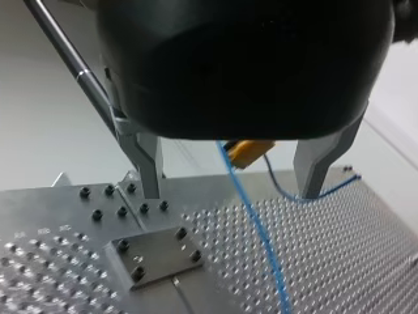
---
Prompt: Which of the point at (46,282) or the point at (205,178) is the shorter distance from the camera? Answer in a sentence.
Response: The point at (46,282) is closest.

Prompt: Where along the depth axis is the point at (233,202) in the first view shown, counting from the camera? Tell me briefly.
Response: Maybe 0.551 meters.

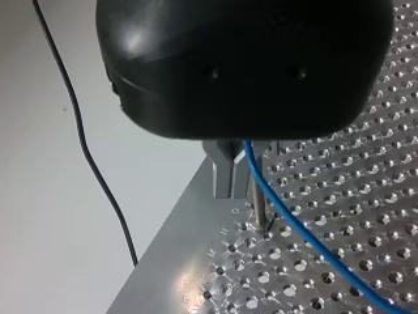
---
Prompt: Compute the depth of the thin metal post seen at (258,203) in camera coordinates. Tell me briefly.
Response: Close to 0.283 meters.

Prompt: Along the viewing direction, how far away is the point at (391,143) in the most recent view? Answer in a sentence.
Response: The point at (391,143) in the most recent view sits about 0.336 meters away.

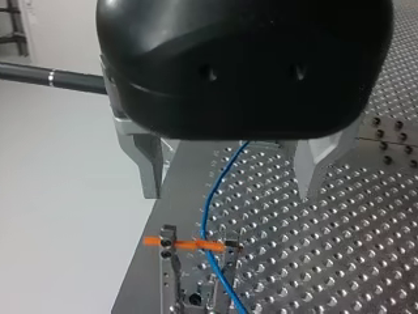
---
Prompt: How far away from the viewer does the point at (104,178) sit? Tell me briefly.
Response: Somewhere near 1.461 meters.

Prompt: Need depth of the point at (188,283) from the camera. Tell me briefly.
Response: Depth: 0.332 meters.

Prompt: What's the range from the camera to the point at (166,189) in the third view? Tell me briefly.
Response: 0.424 meters, roughly.

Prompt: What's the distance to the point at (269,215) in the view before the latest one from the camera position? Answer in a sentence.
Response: I'd say 0.314 meters.

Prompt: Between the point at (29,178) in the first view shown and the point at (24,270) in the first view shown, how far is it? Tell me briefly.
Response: approx 1.104 meters

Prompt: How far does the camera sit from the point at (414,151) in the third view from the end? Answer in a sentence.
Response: It's 1.316 meters away.

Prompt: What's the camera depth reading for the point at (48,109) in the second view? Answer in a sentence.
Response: That's 1.425 meters.

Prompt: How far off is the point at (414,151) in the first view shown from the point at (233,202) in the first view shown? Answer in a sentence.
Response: My estimate is 0.999 meters.

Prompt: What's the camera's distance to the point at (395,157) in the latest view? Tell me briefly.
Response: 0.495 meters from the camera.

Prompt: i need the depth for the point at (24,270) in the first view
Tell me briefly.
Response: Somewhere near 0.302 meters.

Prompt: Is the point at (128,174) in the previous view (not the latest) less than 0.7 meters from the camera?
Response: no

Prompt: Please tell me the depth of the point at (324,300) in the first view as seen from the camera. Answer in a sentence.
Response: The point at (324,300) in the first view sits about 0.502 meters away.

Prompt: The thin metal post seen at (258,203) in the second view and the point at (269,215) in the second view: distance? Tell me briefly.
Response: Straight line: 0.036 meters.

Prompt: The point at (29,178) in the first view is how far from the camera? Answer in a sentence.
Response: The point at (29,178) in the first view sits about 1.309 meters away.

